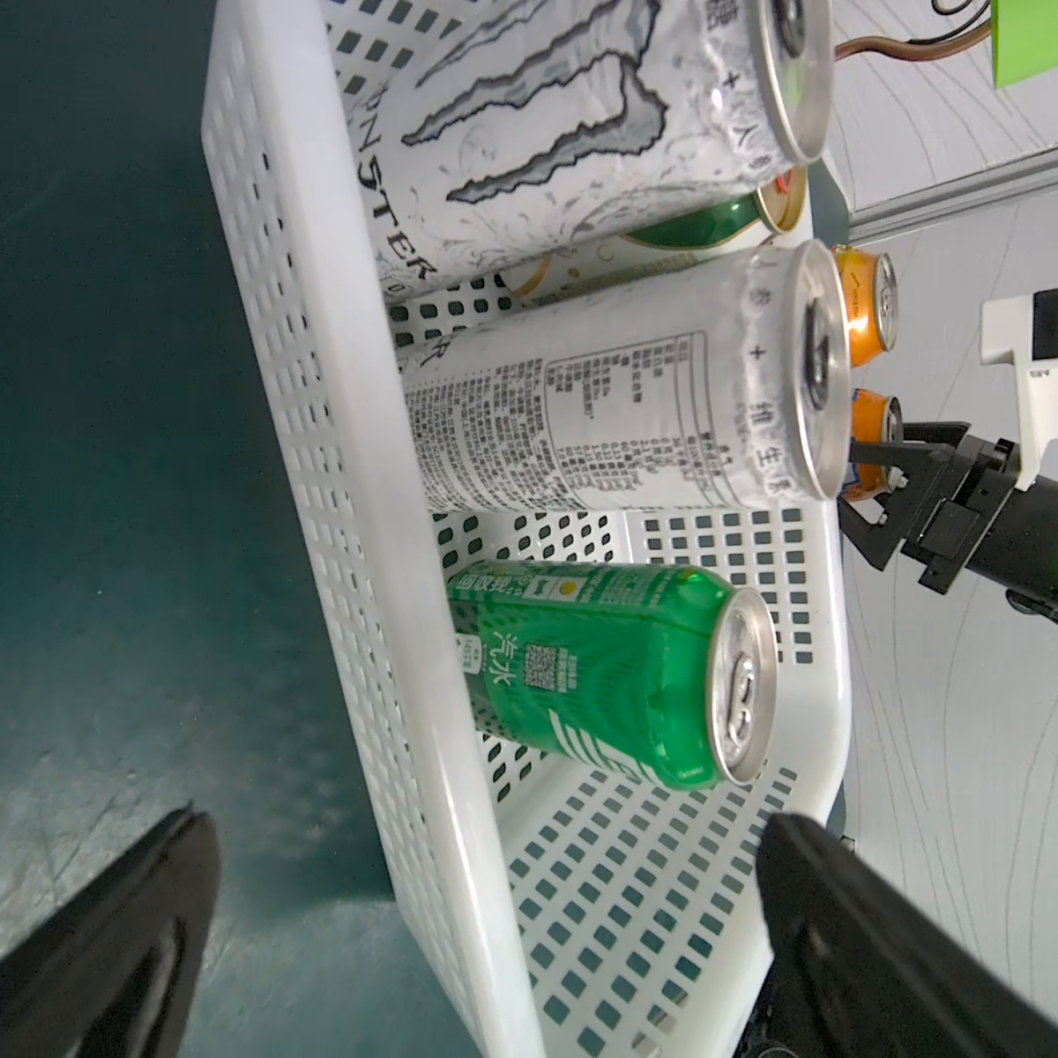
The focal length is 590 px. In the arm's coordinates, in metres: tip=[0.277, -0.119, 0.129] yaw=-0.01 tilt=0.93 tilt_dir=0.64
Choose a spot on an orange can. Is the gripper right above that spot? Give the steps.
Orange can: pixel (865, 270)
Going straight down, the gripper lands at: (426, 814)
Gap right in the image ≈ 0.310 m
Gap up in the image ≈ 0.185 m
Image right, in the arm's axes = (cos(yaw), sin(yaw)) = (cos(-0.01), sin(-0.01)) = (1.000, -0.010)
Image up, in the arm's axes = (-sin(yaw), cos(yaw)) = (0.010, 1.000)
Move = gap right * image right + gap up * image up = 0.310 * (1.000, -0.010) + 0.185 * (0.010, 1.000) = (0.312, 0.182) m
Goal = tip + move = (0.277, -0.119) + (0.312, 0.182) = (0.589, 0.063) m
Distance to move = sqrt(0.312^2 + 0.182^2) = 0.361 m
Lined up (within 0.02 m)? 0.361 >= 0.02, so no
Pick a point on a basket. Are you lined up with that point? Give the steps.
Basket: pixel (571, 879)
Going straight down, the gripper lands at: (426, 814)
Gap right in the image ≈ 0.131 m
Gap up in the image ≈ -0.084 m
Image right, in the arm's axes = (cos(yaw), sin(yaw)) = (cos(-0.01), sin(-0.01)) = (1.000, -0.010)
Image up, in the arm's axes = (-sin(yaw), cos(yaw)) = (0.010, 1.000)
Move = gap right * image right + gap up * image up = 0.131 * (1.000, -0.010) + (-0.084) * (0.010, 1.000) = (0.130, -0.085) m
Goal = tip + move = (0.277, -0.119) + (0.130, -0.085) = (0.407, -0.204) m
Distance to move = sqrt(0.130^2 + (-0.085)^2) = 0.155 m
Lined up (within 0.02 m)? 0.155 >= 0.02, so no
